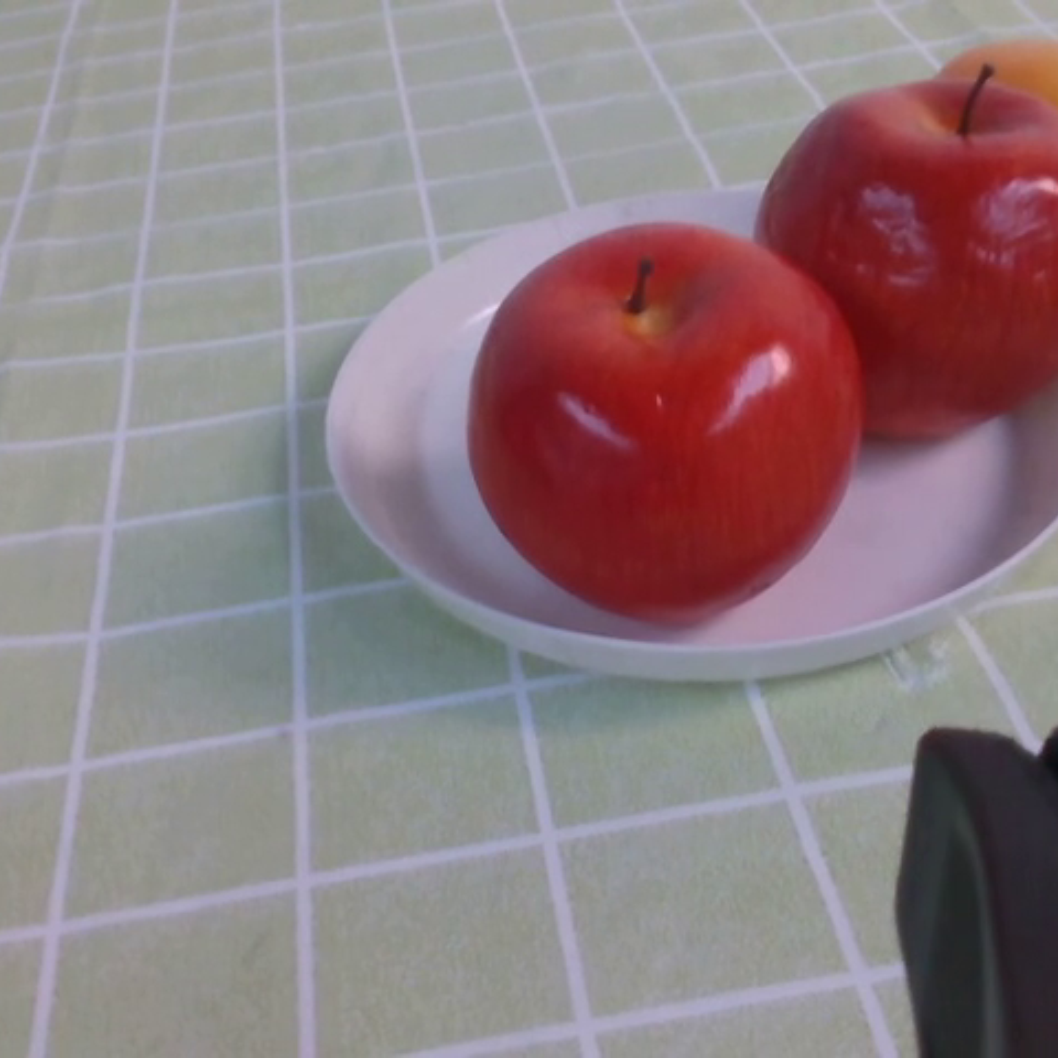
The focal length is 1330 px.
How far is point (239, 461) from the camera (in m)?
0.361
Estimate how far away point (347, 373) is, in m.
0.352
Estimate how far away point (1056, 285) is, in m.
0.285
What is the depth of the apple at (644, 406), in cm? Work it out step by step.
Actual size ≈ 7.9 cm
Edge pixels: (492, 315), (829, 517)
Size in pixels = √((829 - 492)² + (517 - 315)²) = 393 px
Distance from the camera = focal length × actual size / size in pixels = 1330 × 7.9 / 393 = 26.7 cm
